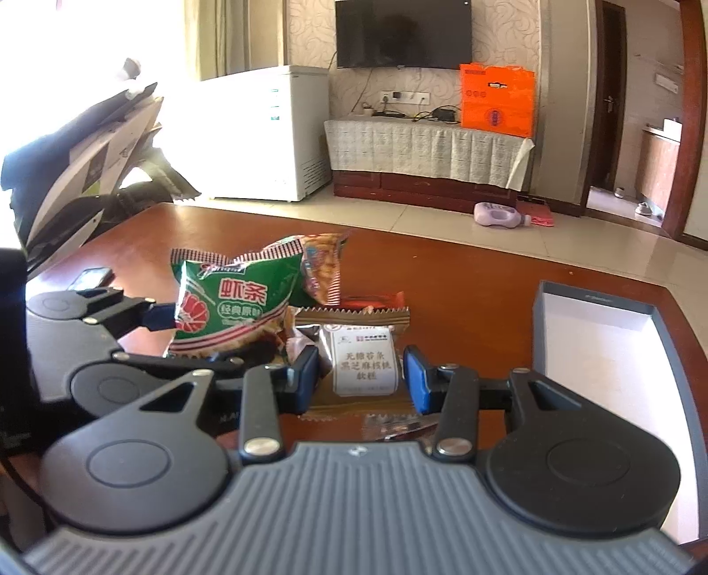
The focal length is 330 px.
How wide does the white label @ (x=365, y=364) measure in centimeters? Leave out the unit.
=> 2.3
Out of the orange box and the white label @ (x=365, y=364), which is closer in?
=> white label
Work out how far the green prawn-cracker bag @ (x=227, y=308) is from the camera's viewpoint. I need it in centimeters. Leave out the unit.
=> 19.1
